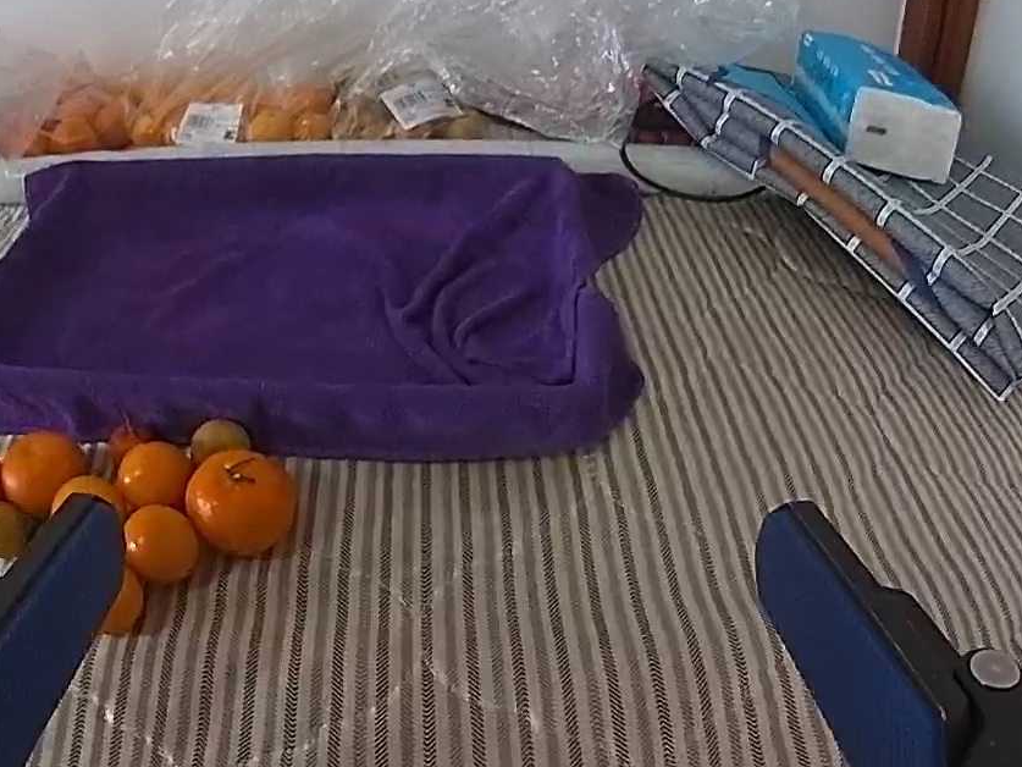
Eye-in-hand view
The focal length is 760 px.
**Question:** the orange at (237,496) how wide
In centimeters, please.
**Answer:** 4.2 centimetres

**Question:** Range to the purple towel at (379,309) in centimeters?
**Answer:** 39.3 centimetres

